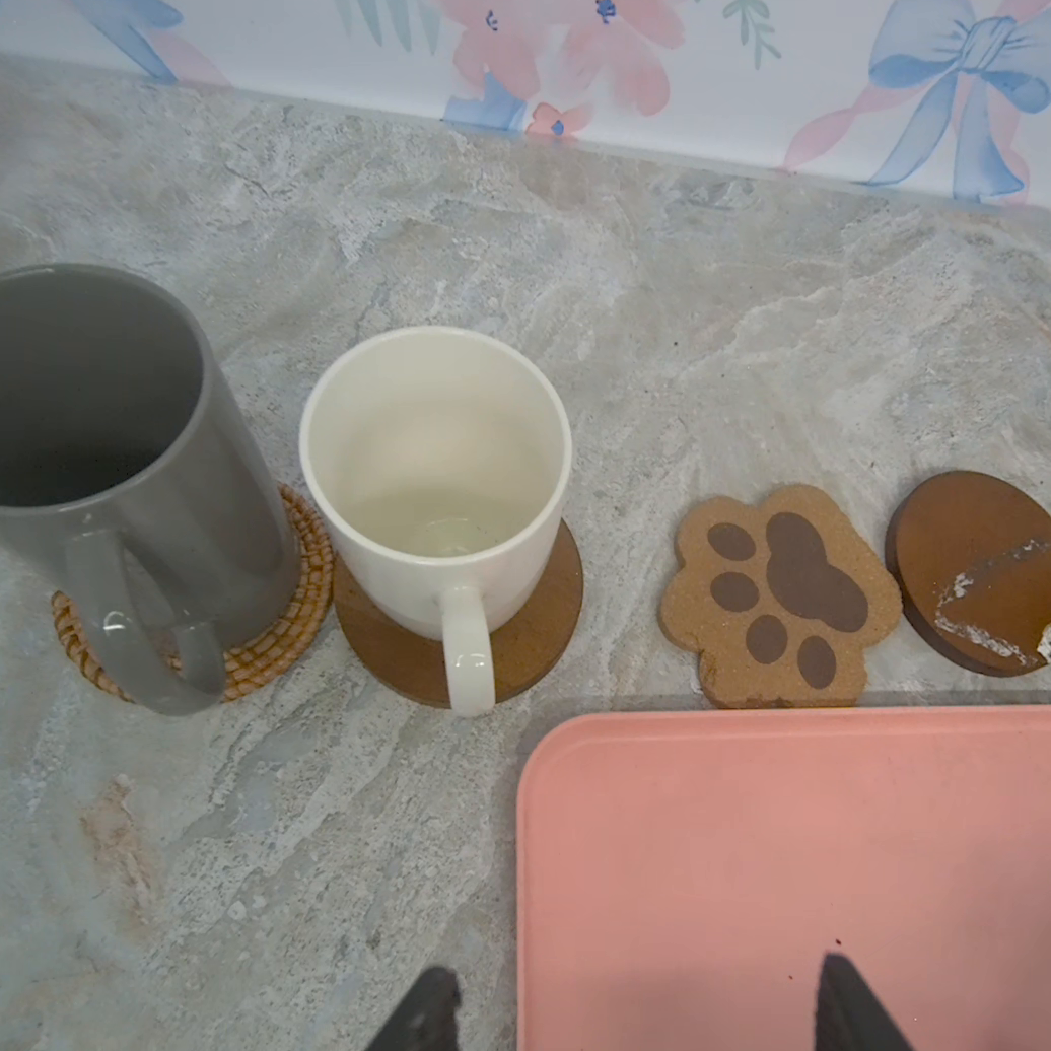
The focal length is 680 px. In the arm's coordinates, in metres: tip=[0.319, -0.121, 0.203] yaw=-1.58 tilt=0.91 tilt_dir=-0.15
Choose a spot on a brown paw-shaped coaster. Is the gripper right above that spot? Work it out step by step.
Brown paw-shaped coaster: at (784, 597)
Going straight down, the gripper lands at: (540, 957)
Offset right in the picture ≈ 0.109 m
Offset up in the picture ≈ 0.145 m
Picture right, in the arm's axes = (cos(yaw), sin(yaw)) = (cos(-1.58), sin(-1.58)) = (-0.009, -1.000)
Picture up, in the arm's axes = (-sin(yaw), cos(yaw)) = (1.000, -0.009)
Move = offset right * picture right + offset up * picture up = 0.109 * (-0.009, -1.000) + 0.145 * (1.000, -0.009) = (0.144, -0.110) m
Target = tip + move = (0.319, -0.121) + (0.144, -0.110) = (0.463, -0.231) m
Distance to move = sqrt(0.144^2 + (-0.110)^2) = 0.181 m
Lined up (within 0.02 m)? 0.181 >= 0.02, so no
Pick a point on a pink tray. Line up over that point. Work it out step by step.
Pink tray: at (931, 881)
Going straight down, the gripper lands at: (540, 957)
Offset right in the picture ≈ 0.167 m
Offset up in the picture ≈ 0.027 m
Picture right, in the arm's axes = (cos(yaw), sin(yaw)) = (cos(-1.58), sin(-1.58)) = (-0.009, -1.000)
Picture up, in the arm's axes = (-sin(yaw), cos(yaw)) = (1.000, -0.009)
Move = offset right * picture right + offset up * picture up = 0.167 * (-0.009, -1.000) + 0.027 * (1.000, -0.009) = (0.025, -0.167) m
Target = tip + move = (0.319, -0.121) + (0.025, -0.167) = (0.344, -0.288) m
Distance to move = sqrt(0.025^2 + (-0.167)^2) = 0.169 m
Lined up already (within 0.02 m)? 0.169 >= 0.02, so no
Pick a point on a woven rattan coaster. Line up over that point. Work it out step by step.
Woven rattan coaster: at (299, 607)
Going straight down, the gripper lands at: (540, 957)
Offset right in the picture ≈ -0.107 m
Offset up in the picture ≈ 0.124 m
Picture right, in the arm's axes = (cos(yaw), sin(yaw)) = (cos(-1.58), sin(-1.58)) = (-0.009, -1.000)
Picture up, in the arm's axes = (-sin(yaw), cos(yaw)) = (1.000, -0.009)
Move = offset right * picture right + offset up * picture up = -0.107 * (-0.009, -1.000) + 0.124 * (1.000, -0.009) = (0.125, 0.106) m
Target = tip + move = (0.319, -0.121) + (0.125, 0.106) = (0.444, -0.015) m
Distance to move = sqrt(0.125^2 + 0.106^2) = 0.164 m
Lined up already (within 0.02 m)? 0.164 >= 0.02, so no
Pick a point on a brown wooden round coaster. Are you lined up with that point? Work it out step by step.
Brown wooden round coaster: at (383, 650)
Going straight down, the gripper lands at: (540, 957)
Offset right in the picture ≈ -0.071 m
Offset up in the picture ≈ 0.107 m
Picture right, in the arm's axes = (cos(yaw), sin(yaw)) = (cos(-1.58), sin(-1.58)) = (-0.009, -1.000)
Picture up, in the arm's axes = (-sin(yaw), cos(yaw)) = (1.000, -0.009)
Move = offset right * picture right + offset up * picture up = -0.071 * (-0.009, -1.000) + 0.107 * (1.000, -0.009) = (0.108, 0.070) m
Target = tip + move = (0.319, -0.121) + (0.108, 0.070) = (0.427, -0.051) m
Distance to move = sqrt(0.108^2 + 0.070^2) = 0.129 m
Lined up (within 0.02 m)? 0.129 >= 0.02, so no
